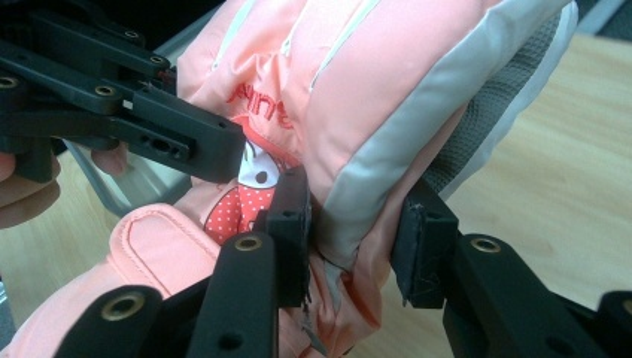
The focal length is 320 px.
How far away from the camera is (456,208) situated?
27.0cm

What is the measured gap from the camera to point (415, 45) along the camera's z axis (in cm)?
6.5

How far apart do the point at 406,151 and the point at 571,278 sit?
0.23 meters

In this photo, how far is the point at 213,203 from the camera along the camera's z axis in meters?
0.10

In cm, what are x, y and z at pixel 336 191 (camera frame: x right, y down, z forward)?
(0.5, 0.3, 8.2)

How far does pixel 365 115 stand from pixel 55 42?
0.13m

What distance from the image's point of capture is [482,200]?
26.8cm

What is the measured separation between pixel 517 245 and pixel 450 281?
8.16 inches

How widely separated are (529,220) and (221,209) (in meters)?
0.25

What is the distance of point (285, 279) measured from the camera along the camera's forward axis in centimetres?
7.5

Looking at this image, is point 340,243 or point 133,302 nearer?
point 133,302

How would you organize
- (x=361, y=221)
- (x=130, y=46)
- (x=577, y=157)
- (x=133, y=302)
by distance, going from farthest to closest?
(x=577, y=157) → (x=130, y=46) → (x=361, y=221) → (x=133, y=302)

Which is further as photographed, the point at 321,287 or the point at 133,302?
the point at 321,287

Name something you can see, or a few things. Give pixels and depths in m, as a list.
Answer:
- glove (373, 90): 0.070 m

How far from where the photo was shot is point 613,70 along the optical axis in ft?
1.01

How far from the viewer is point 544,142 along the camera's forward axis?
0.28 metres

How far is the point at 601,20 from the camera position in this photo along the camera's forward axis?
1.12 metres

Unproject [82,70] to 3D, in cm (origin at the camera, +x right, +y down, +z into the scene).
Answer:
(-9.3, -4.4, 12.9)
